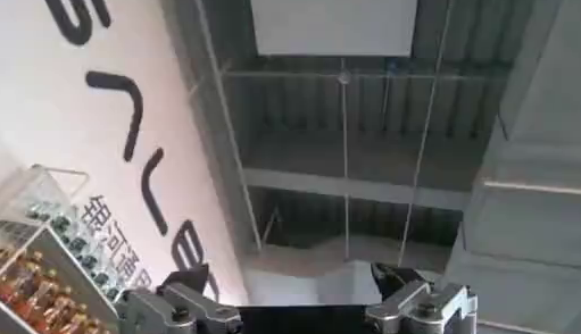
Depth-wise, of the spot at column 565, row 126 and the spot at column 205, row 59, the nearer is the spot at column 565, row 126.
Relative to the camera, the spot at column 229, row 44 sits at a depth of 6 inches.
For the spot at column 171, row 33 versus the spot at column 42, row 311, the deeper object is the spot at column 171, row 33.
distance from the spot at column 42, row 311 to the spot at column 533, row 269 is roughly 6 inches
Between the spot at column 33, row 194 and the spot at column 533, row 269, the one that comes first in depth is the spot at column 33, row 194.
